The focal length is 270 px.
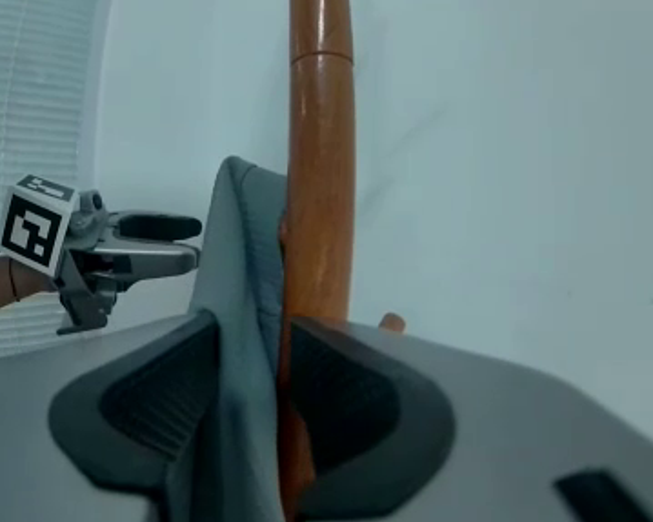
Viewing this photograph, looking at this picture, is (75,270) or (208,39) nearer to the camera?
(75,270)

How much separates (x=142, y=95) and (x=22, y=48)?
11.16 inches

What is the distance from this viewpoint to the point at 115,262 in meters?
0.198

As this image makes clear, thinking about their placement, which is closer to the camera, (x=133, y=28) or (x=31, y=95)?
(x=31, y=95)

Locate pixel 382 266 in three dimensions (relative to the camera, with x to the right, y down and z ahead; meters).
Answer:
(0.079, 0.009, 0.404)

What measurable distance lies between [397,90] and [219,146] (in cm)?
35.7

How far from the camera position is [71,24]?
0.256 metres

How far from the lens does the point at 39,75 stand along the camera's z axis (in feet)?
0.847

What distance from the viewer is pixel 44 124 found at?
308mm

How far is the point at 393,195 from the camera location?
0.384 metres

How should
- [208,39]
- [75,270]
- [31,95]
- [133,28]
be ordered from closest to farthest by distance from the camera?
[75,270], [31,95], [133,28], [208,39]

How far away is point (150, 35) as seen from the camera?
0.370m

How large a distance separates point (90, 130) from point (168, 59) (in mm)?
237

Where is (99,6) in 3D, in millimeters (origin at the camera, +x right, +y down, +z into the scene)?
(-453, -517, 278)

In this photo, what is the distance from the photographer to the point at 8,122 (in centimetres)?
25.3

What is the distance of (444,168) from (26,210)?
0.448 meters

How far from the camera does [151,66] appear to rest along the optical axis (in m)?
0.398

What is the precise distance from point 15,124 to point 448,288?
2.602ft

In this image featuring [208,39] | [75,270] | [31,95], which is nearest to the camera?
[75,270]

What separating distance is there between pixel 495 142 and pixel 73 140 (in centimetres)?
71.6

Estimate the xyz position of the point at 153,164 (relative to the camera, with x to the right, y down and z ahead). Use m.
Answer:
(-0.353, -0.188, 0.466)

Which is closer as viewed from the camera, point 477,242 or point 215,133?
point 477,242

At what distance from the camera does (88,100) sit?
1.143ft
